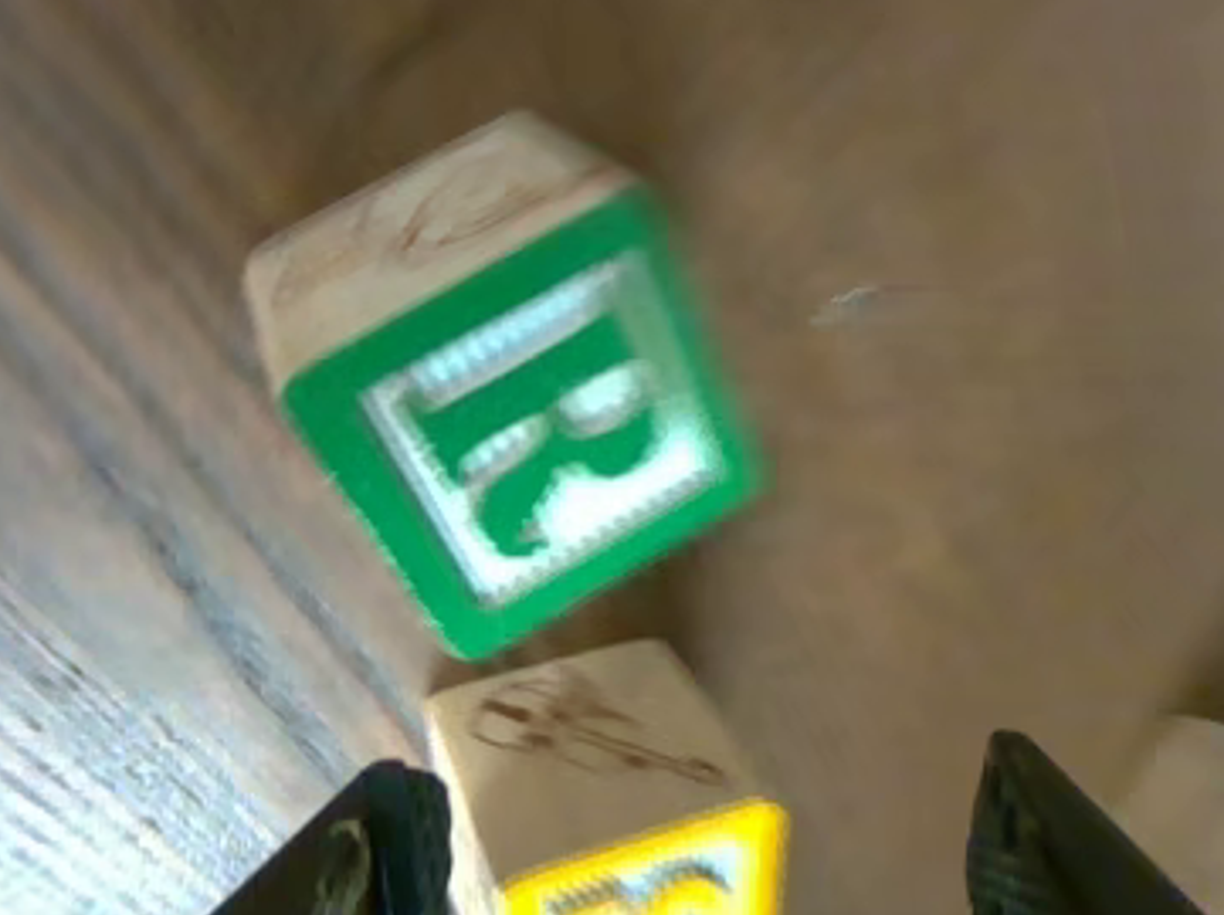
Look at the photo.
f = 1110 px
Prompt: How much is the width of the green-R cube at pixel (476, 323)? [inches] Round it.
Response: 1 inch.

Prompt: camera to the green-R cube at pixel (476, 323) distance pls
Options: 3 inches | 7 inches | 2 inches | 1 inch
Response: 3 inches

